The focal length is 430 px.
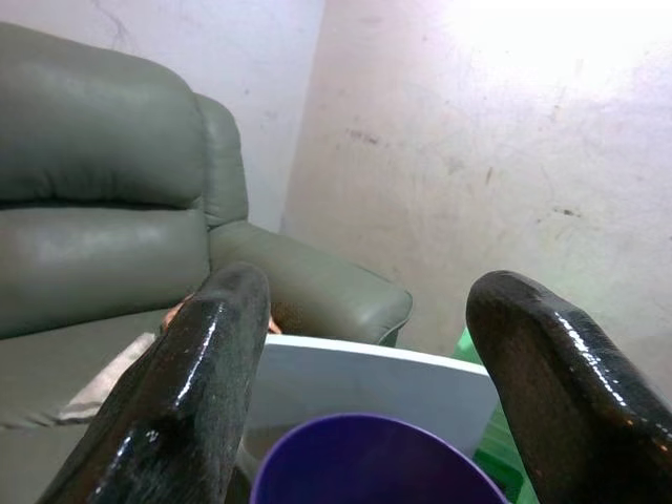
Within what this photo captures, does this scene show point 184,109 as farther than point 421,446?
Yes

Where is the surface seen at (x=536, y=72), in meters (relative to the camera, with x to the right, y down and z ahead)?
(0.473, -0.426, 1.020)

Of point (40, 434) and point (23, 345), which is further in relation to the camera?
point (23, 345)

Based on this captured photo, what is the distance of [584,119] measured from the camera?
96.0 centimetres

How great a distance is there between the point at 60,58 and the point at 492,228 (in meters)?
1.046

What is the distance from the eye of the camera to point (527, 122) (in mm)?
1039

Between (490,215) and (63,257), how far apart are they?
987 mm

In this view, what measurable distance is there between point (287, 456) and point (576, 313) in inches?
17.87

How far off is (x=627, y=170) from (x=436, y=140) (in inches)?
18.59

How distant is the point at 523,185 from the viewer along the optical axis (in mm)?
1051

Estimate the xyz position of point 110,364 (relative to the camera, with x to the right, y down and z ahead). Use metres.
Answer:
(-0.406, 0.204, 0.748)

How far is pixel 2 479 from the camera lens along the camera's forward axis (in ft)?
1.664

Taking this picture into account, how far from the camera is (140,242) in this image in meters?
0.925

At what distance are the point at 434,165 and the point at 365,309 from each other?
0.535 metres

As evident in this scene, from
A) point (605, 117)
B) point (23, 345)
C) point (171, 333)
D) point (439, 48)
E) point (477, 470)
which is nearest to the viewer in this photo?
point (171, 333)

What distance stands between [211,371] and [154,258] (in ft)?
3.138

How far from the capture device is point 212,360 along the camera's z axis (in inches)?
2.49

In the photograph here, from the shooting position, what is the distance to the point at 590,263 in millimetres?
968

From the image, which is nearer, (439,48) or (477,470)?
(477,470)

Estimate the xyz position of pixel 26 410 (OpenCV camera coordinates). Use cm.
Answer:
(-45.8, 23.5, 61.8)

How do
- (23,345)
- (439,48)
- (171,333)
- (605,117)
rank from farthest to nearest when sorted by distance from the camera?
(439,48) > (605,117) > (23,345) > (171,333)

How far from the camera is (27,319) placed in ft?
2.656

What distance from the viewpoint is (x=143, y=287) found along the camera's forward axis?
0.916 metres
